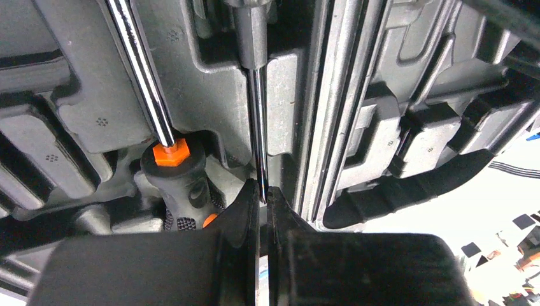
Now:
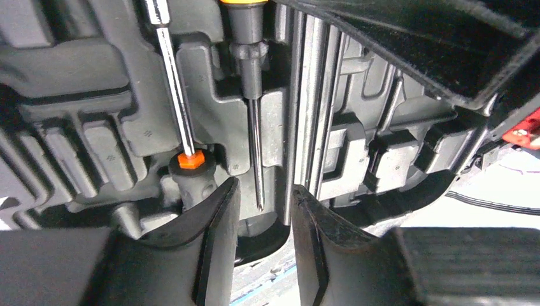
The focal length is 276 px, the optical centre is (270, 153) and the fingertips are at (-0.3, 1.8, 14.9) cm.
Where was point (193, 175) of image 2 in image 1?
[175, 176]
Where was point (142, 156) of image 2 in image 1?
[100, 152]
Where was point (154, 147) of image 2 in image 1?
[115, 140]
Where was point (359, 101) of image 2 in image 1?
[393, 67]
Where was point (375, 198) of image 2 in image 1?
[395, 180]
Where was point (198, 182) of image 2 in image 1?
[182, 183]
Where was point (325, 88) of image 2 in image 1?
[360, 51]
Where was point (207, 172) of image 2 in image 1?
[195, 169]
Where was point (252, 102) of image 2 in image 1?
[253, 73]
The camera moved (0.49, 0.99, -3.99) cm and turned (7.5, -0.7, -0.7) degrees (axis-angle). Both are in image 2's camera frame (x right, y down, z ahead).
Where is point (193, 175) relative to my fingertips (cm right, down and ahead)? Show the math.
In image 1: (175, 176)
Lens distortion: small
Without the rotation = (175, 176) rotated by (-7.5, 0.7, 0.7) degrees = (176, 212)
Shift in y = 212 - 175 = 37 px
Pixels from centre = 212 - 153 = 59 px
Depth = (focal length × move down - pixels from centre × move ahead) / shift = (276 × 0.99 - 59 × (-3.99)) / 37 = (273.24 - (-235.41)) / 37 = 508.65 / 37 = 13.7 cm
Right of the camera = (x - centre x) × depth / focal length = (193 - 270) × 13.7 / 276 = -3.8 cm
Down from the camera = (y - centre y) × depth / focal length = (175 - 153) × 13.7 / 276 = 1.1 cm
Offset = (right, down, depth) - fingertips = (-3.8, 1.1, 13.7) - (-0.3, 1.8, 14.9) = (-3.5, -0.7, -1.2) cm
Between the fingers? maybe
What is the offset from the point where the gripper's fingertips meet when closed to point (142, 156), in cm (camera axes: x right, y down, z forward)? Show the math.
In image 1: (100, 152)
Lens distortion: small
Without the rotation = (100, 152) rotated by (-7.5, 0.7, 0.7) degrees = (103, 186)
Shift in x = 103 - 142 = -39 px
Pixels from centre = 103 - 270 = -167 px
Depth = (focal length × move right - pixels from centre × move ahead) / shift = (276 × 0.49 - (-167) × (-3.99)) / (-39) = (135.24 - 666.33) / (-39) = -531.09 / (-39) = 13.6 cm
Right of the camera = (x - centre x) × depth / focal length = (142 - 270) × 13.6 / 276 = -6.3 cm
Down from the camera = (y - centre y) × depth / focal length = (156 - 153) × 13.6 / 276 = 0.1 cm
Offset = (right, down, depth) - fingertips = (-6.3, 0.1, 13.6) - (-0.3, 1.8, 14.9) = (-6.0, -1.7, -1.3) cm
Between the fingers? no
